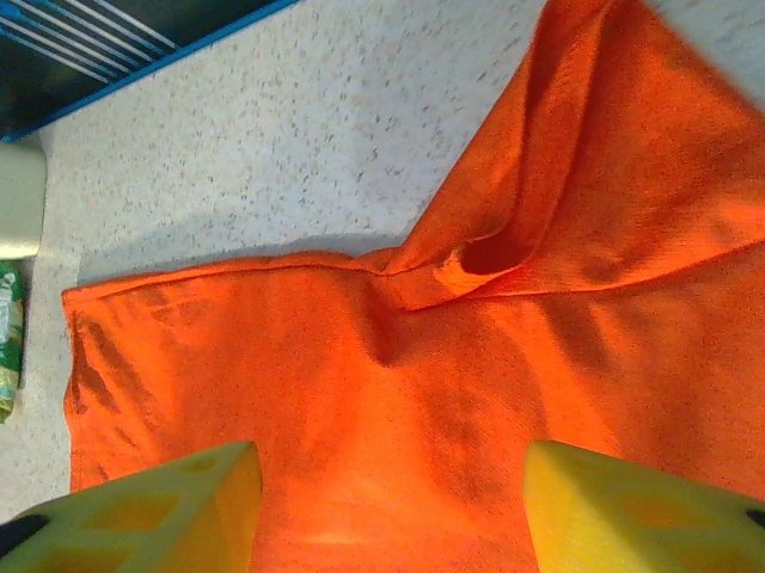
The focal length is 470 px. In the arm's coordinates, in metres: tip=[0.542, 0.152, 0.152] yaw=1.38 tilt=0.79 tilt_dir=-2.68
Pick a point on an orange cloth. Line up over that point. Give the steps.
Orange cloth: pixel (571, 297)
Where the gripper would land: (541, 407)
Gap right in the picture ≈ 0.015 m
Gap up in the picture ≈ 0.045 m
Picture right, in the arm's axes = (cos(yaw), sin(yaw)) = (cos(1.38), sin(1.38)) = (0.190, 0.982)
Picture up, in the arm's axes = (-sin(yaw), cos(yaw)) = (-0.982, 0.190)
Move = gap right · picture right + gap up · picture up = 0.015 · (0.190, 0.982) + 0.045 · (-0.982, 0.190) = (-0.041, 0.023) m
Goal = tip + move = (0.542, 0.152) + (-0.041, 0.023) = (0.501, 0.175) m
Length of the move = √((-0.041)² + 0.023²) = 0.047 m
Already lined up (within 0.02 m)? 0.047 ≥ 0.02, so no
